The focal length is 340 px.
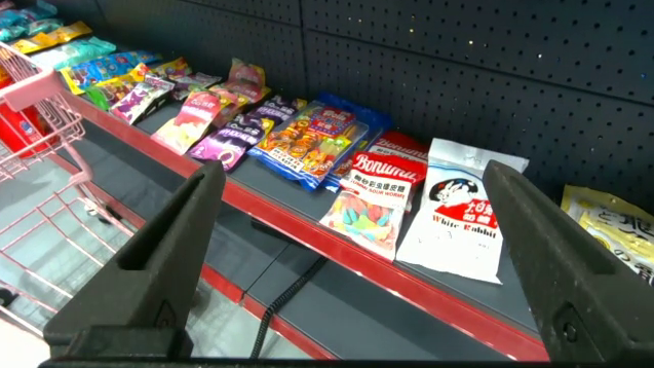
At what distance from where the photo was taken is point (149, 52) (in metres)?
1.021

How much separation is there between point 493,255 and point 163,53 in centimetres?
103.1

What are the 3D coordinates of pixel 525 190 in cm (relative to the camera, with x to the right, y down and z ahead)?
(6.3, 0.2, 10.8)

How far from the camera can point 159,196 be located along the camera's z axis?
1.164 meters

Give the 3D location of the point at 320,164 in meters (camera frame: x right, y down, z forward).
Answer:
(-0.009, -0.033, 0.586)

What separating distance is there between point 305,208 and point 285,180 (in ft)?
0.237

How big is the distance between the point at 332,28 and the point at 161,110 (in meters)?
0.440

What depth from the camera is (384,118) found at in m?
0.681

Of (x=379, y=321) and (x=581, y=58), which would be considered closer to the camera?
(x=581, y=58)

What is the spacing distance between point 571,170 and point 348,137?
0.375 meters

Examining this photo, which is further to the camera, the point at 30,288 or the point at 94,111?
the point at 30,288

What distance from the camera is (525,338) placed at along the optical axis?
41.7 centimetres

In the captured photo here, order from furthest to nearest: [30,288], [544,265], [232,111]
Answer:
[30,288] > [232,111] > [544,265]

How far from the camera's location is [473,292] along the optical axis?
448 millimetres

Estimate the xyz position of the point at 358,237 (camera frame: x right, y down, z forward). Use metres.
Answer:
(0.048, 0.079, 0.500)

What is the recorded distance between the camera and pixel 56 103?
20.67 inches

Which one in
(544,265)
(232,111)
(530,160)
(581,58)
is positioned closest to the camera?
(544,265)

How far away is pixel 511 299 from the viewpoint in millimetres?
439

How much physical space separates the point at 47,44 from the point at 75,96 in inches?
15.39

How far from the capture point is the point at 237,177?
0.617m

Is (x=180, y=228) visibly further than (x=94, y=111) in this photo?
No

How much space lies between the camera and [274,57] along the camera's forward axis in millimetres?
773

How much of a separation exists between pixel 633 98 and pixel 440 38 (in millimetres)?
271
